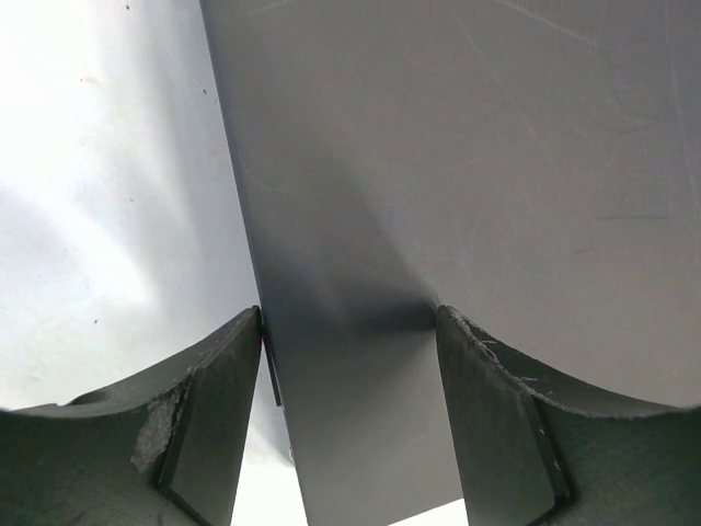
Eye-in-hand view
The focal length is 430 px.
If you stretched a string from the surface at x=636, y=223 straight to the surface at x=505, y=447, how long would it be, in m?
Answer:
0.132 meters.
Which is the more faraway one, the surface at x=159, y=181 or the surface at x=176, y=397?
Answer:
The surface at x=159, y=181.
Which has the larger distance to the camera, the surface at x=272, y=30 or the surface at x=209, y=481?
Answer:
The surface at x=272, y=30.
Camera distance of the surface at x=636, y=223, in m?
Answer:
0.172 meters.
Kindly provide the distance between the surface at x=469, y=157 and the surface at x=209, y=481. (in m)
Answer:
0.123 meters.
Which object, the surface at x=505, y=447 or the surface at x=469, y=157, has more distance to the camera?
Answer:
The surface at x=469, y=157.
